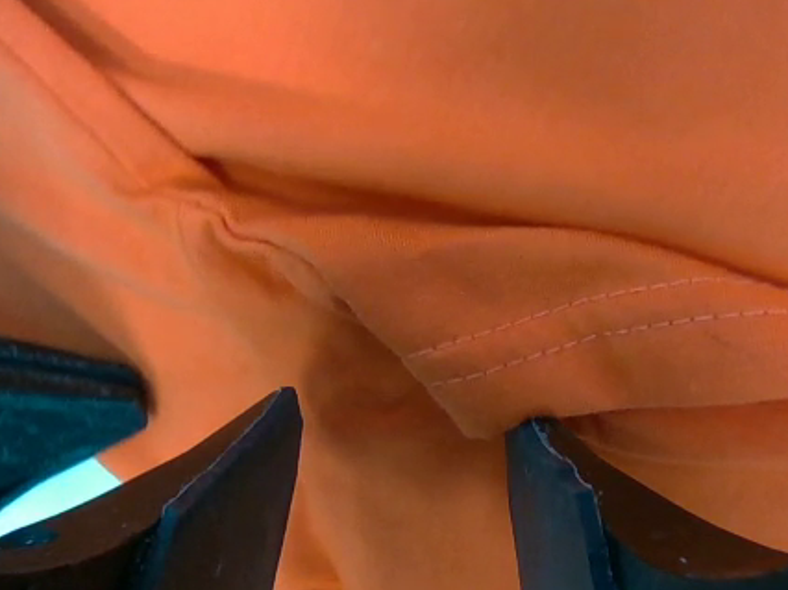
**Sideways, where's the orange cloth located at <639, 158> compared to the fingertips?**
Right by 1.6in.

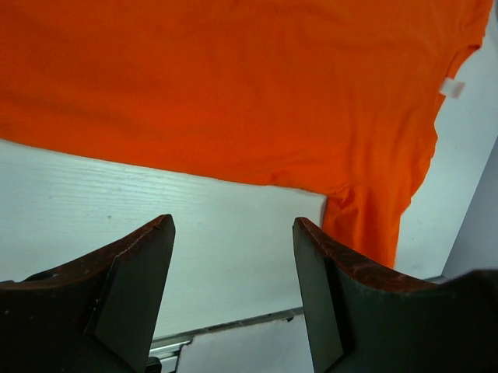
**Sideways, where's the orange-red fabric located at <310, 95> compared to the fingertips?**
Right by 3.1in.

